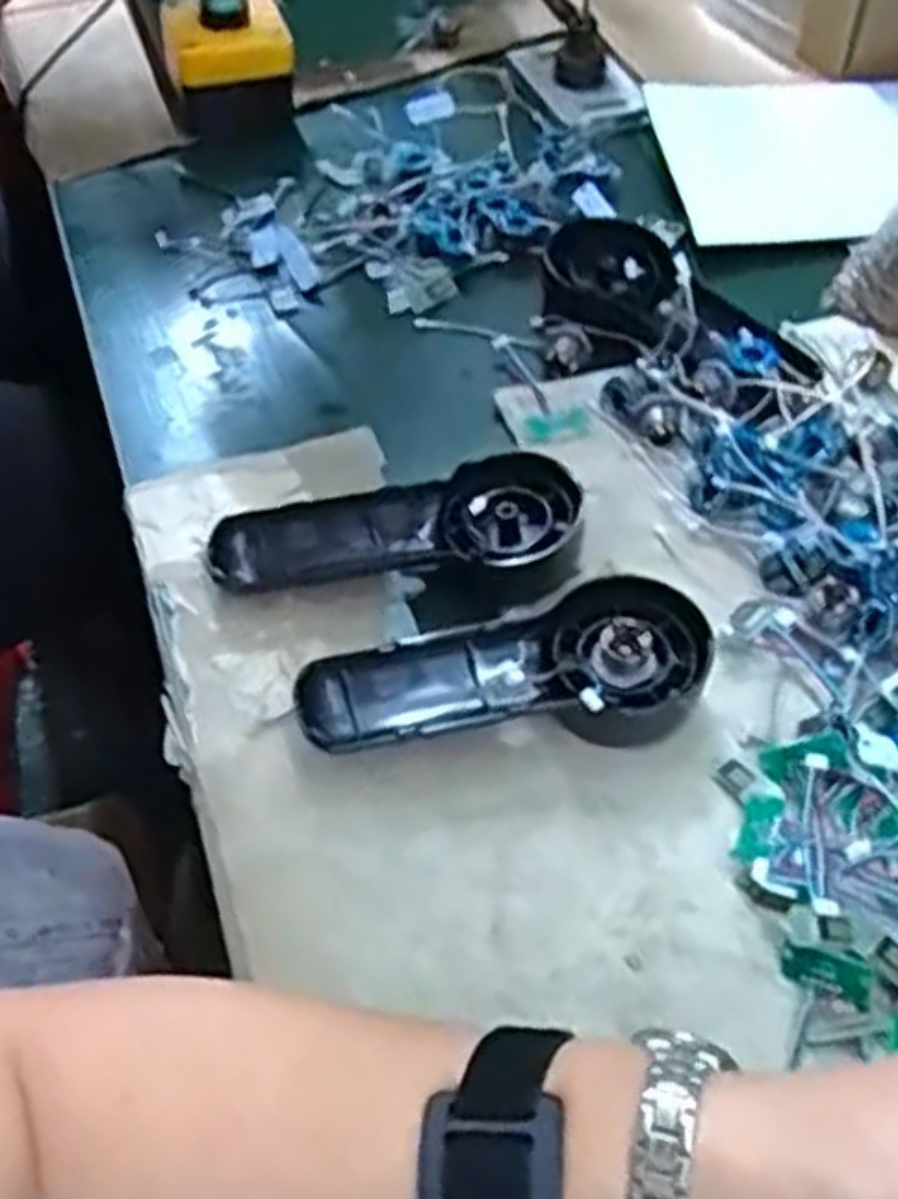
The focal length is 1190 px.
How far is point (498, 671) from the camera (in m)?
0.427
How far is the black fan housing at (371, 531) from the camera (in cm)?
48.7
